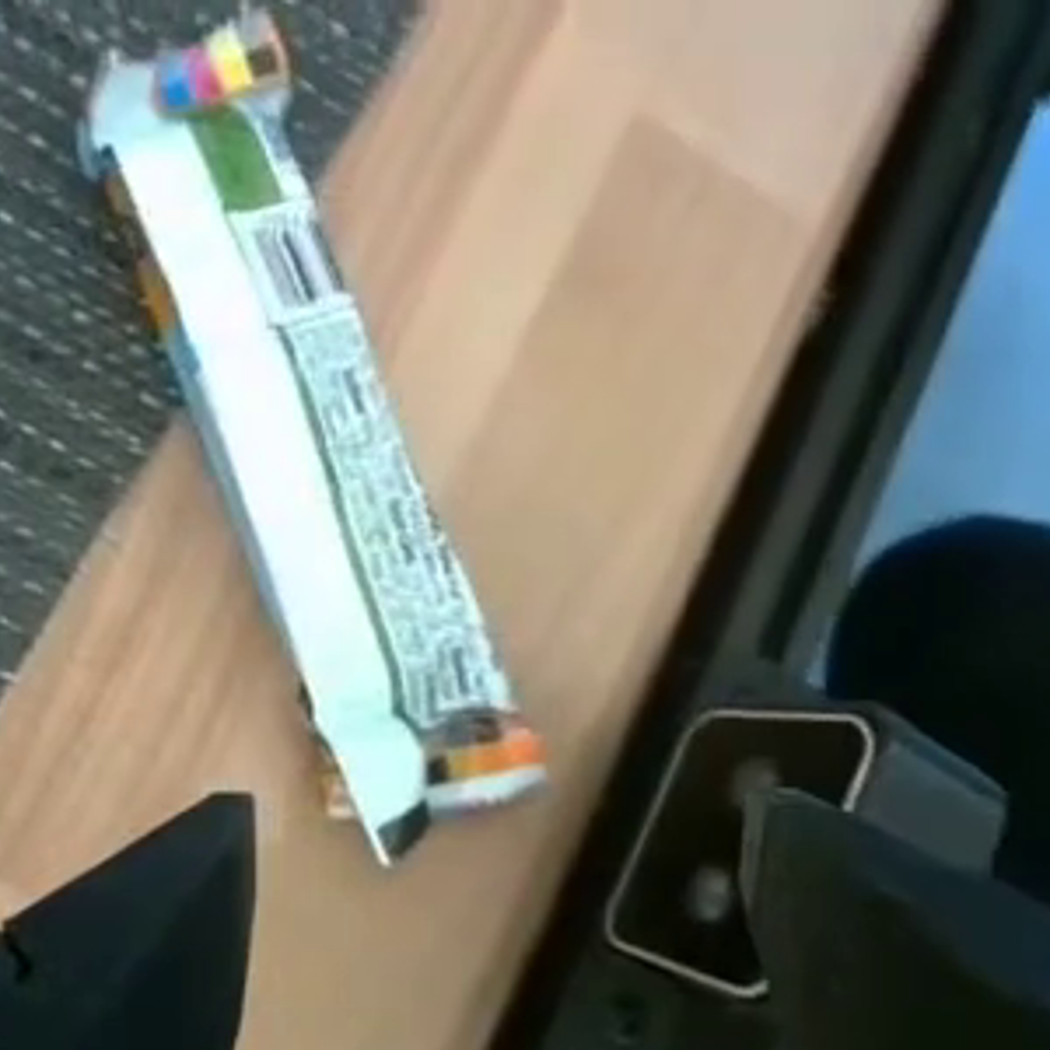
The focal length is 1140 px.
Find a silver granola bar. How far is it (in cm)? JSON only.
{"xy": [299, 421], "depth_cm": 18.5}
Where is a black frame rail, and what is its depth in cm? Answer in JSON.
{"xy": [771, 526], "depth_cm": 22.5}
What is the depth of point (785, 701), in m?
0.182
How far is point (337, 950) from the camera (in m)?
0.192
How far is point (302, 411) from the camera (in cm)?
18.6
